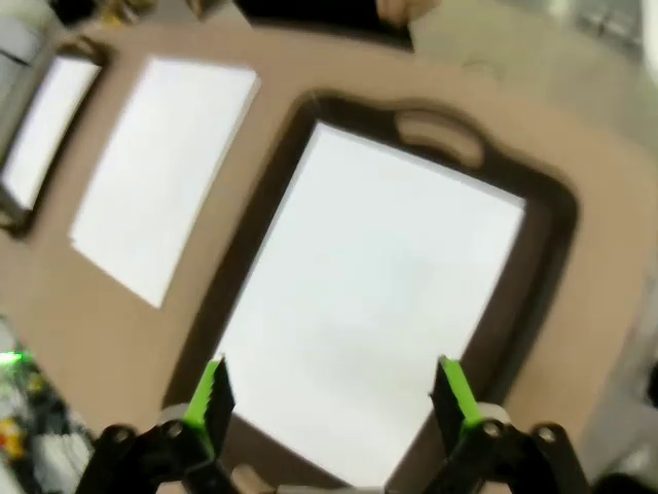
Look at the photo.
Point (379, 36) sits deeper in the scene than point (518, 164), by 333 mm.
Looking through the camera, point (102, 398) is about 407 mm away.
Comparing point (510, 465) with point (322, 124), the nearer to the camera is point (510, 465).
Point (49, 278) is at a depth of 471 mm.
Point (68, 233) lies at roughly 469 mm from the camera.
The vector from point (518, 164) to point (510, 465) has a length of 267 mm.
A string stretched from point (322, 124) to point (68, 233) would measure 421 mm.
